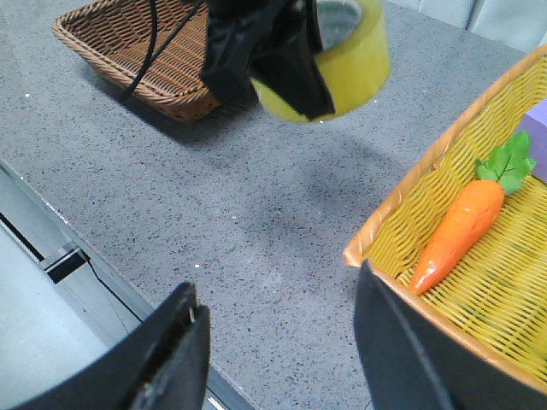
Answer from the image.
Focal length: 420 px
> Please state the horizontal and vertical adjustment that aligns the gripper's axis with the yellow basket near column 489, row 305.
17.6 centimetres to the right, 13.8 centimetres down
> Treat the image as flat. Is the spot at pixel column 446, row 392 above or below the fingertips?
Below
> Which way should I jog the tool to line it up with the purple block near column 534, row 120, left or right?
Right
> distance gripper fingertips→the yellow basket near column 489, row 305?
30.0 centimetres
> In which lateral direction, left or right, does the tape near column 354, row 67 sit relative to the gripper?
Right
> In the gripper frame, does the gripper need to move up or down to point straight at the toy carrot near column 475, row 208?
Down
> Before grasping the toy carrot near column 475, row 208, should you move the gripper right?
Yes
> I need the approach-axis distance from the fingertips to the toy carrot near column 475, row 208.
24.9 centimetres
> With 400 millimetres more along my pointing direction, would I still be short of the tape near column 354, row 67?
No
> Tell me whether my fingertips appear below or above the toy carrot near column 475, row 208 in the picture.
Below
